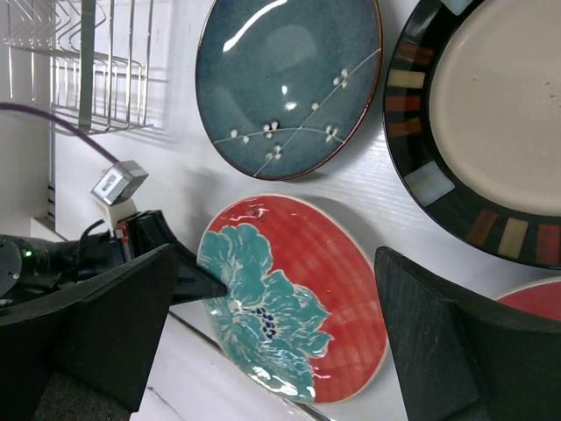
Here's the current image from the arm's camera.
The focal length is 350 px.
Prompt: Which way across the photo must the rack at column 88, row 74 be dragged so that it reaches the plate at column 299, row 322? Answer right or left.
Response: right

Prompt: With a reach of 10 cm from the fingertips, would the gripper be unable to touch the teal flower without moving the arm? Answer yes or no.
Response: Yes

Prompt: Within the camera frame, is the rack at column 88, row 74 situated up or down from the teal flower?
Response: up

